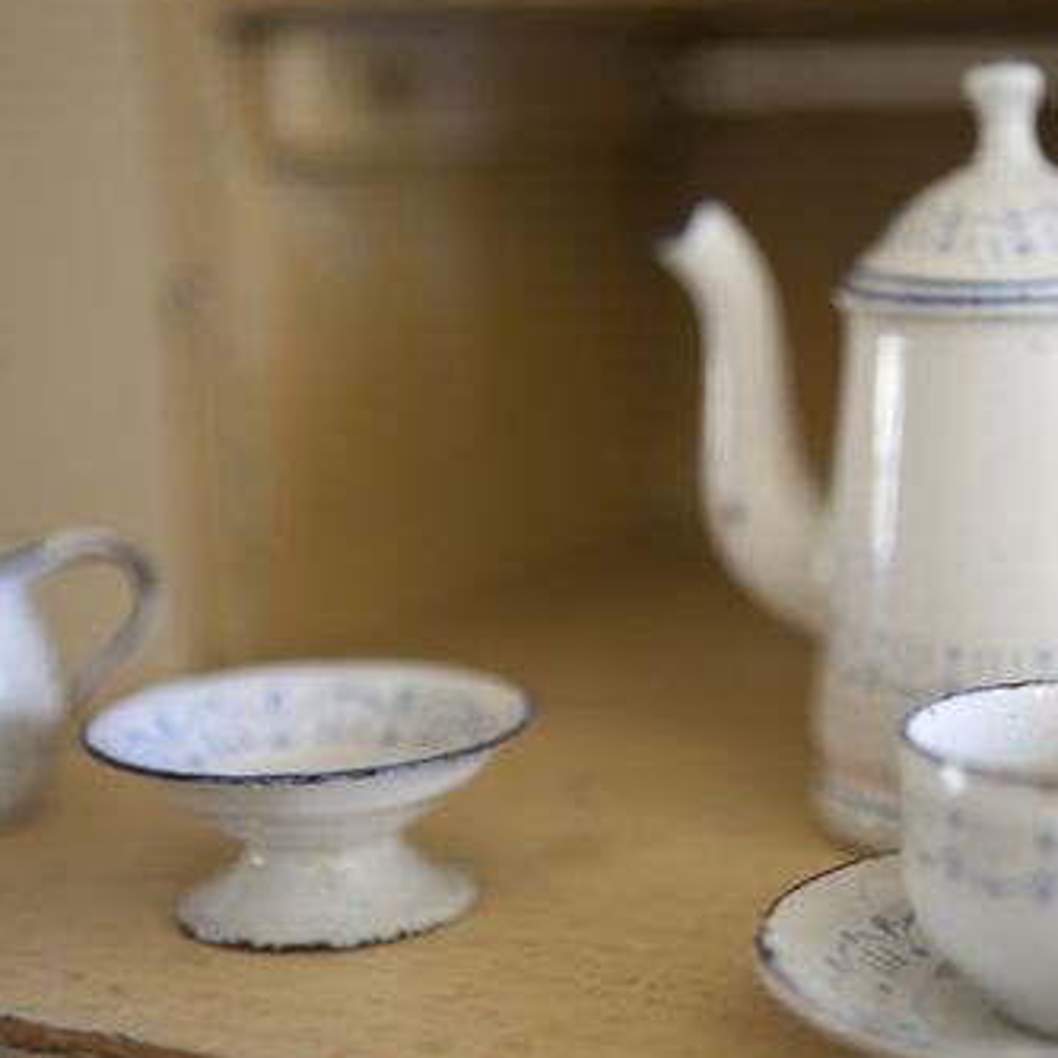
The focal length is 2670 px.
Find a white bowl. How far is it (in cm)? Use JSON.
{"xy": [316, 789], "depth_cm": 38.5}
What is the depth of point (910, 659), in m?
0.42
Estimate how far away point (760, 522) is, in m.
0.45
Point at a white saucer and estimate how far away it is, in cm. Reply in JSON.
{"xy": [964, 1034], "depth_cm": 34.6}
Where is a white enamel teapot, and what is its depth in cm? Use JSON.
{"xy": [989, 449], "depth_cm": 40.9}
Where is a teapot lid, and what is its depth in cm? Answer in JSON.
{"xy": [1011, 227], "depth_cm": 40.9}
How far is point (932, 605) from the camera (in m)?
0.41
